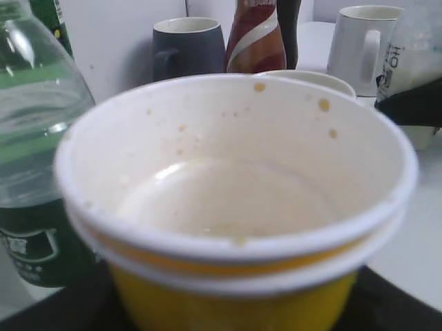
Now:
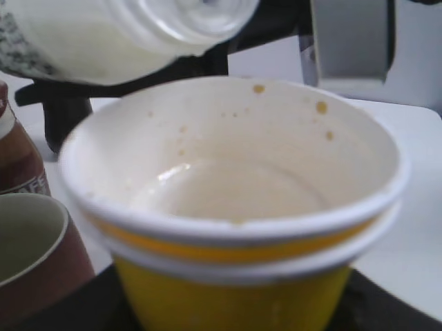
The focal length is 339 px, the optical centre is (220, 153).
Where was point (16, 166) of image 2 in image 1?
[271, 61]
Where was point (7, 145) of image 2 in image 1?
[269, 40]
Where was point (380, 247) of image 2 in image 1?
out of view
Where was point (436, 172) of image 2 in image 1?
out of view
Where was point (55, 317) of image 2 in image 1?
on the gripper
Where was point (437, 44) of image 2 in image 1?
out of view
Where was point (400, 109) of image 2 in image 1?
out of view
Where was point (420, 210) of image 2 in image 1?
out of view
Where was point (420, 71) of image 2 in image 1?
out of view
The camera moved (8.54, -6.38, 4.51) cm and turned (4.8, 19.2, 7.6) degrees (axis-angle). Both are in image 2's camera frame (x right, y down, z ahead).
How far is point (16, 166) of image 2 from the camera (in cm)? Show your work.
In image 1: (271, 61)
Lens distortion: small
With the camera's turn undone = (271, 61) rotated by (-4.8, -19.2, -7.6) degrees = (146, 92)
Parallax in x = 146 - 16 = 130 px
Pixels from centre = 146 - 220 = -74 px
Depth = (focal length · move right - pixels from centre · move ahead) / parallax = (339 · 8.54 - (-74) · 4.51) / 130 = (2895.06 - (-333.74)) / 130 = 3228.8 / 130 = 24.8 cm
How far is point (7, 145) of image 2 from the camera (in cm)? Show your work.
In image 1: (269, 40)
Lens distortion: small
With the camera's turn undone = (269, 40) rotated by (-4.8, -19.2, -7.6) degrees = (141, 72)
Parallax in x = 141 - 7 = 134 px
Pixels from centre = 141 - 220 = -79 px
Depth = (focal length · move right - pixels from centre · move ahead) / parallax = (339 · 8.54 - (-79) · 4.51) / 134 = (2895.06 - (-356.29)) / 134 = 3251.35 / 134 = 24.3 cm
